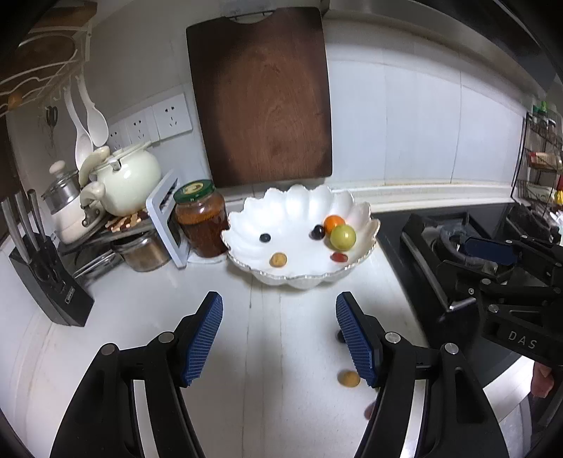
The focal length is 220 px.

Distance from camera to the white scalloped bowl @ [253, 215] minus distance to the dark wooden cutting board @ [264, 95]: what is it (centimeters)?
11.0
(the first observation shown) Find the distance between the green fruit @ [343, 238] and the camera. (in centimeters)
36.9
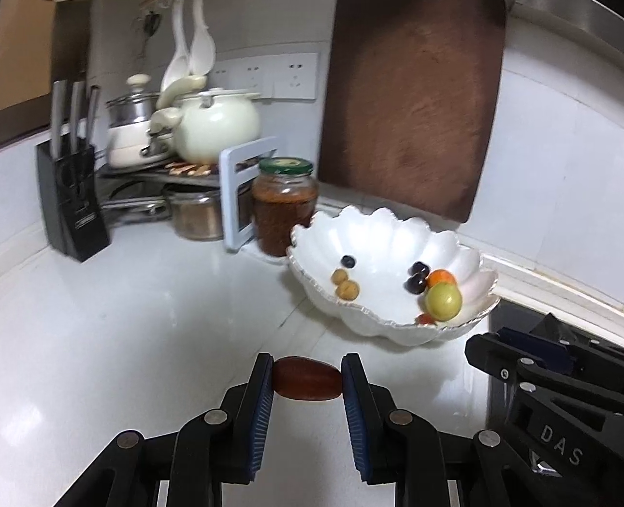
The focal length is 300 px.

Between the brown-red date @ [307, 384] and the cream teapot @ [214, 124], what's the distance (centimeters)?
43.1
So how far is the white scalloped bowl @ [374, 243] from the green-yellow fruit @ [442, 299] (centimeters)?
17.3
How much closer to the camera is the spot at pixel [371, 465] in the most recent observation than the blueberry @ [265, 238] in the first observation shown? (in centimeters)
37.6
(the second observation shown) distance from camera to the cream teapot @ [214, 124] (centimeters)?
42.1
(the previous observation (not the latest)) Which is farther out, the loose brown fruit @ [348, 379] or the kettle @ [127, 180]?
kettle
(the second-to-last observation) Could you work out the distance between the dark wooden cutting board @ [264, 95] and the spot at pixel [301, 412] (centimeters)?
50.8
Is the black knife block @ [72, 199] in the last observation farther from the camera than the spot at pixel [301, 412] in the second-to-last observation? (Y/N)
Y
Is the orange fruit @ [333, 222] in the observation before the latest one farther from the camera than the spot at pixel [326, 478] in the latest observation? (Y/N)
Y
